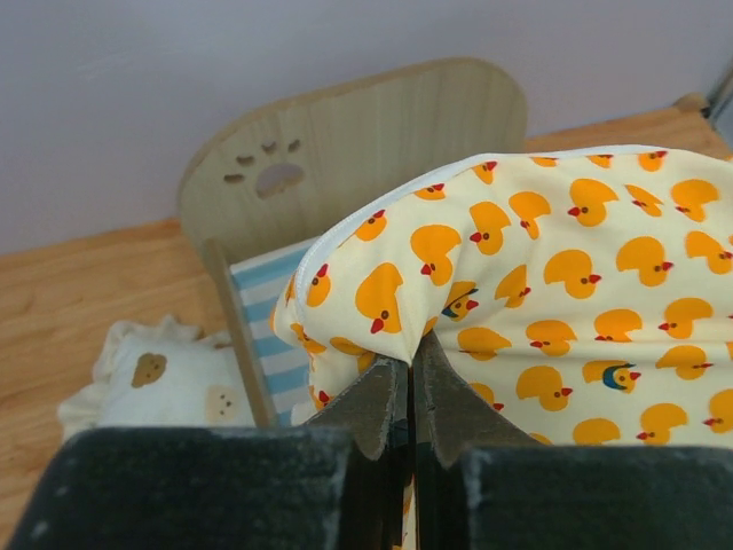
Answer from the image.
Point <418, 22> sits 534 millimeters from the camera.
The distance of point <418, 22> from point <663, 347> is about 491 millimeters.
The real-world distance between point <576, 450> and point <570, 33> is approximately 689 millimeters.
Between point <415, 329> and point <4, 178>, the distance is 617 millimeters.
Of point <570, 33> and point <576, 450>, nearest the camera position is point <576, 450>.
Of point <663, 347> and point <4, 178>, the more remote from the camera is point <4, 178>.
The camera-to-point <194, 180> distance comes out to 450 millimeters.
